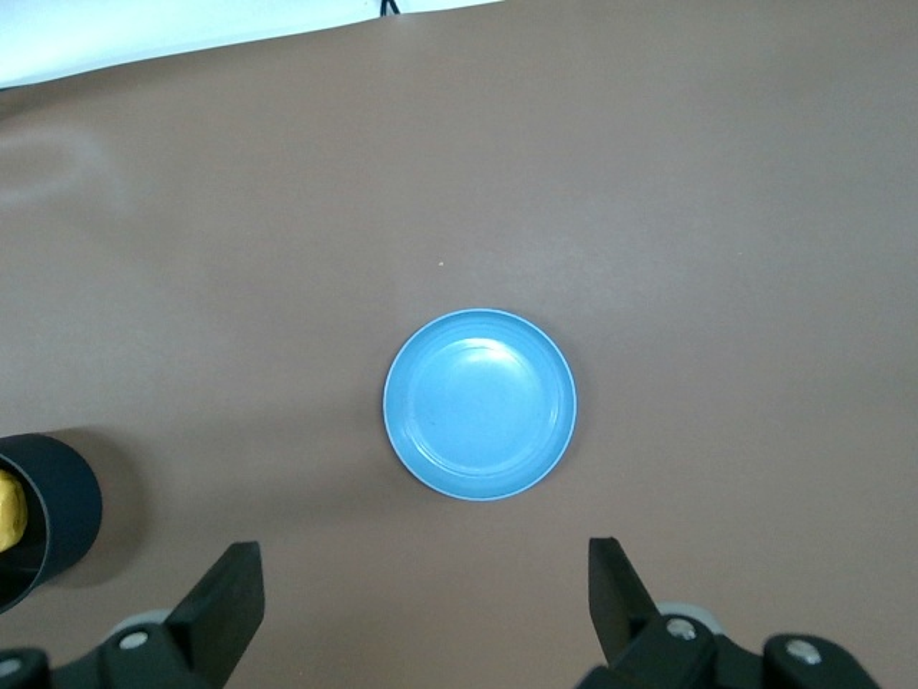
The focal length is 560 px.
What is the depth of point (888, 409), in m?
0.58
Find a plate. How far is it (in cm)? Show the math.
Location: (479, 395)
Endpoints: (383, 404), (575, 404)
Span in the image = 575 - 383 = 192 px
Actual span ~ 19.8 cm
Depth = focal length * actual span / span in the image = 560 * 19.8 / 192 = 57.8 cm
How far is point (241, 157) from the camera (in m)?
0.59
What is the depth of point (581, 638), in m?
0.60
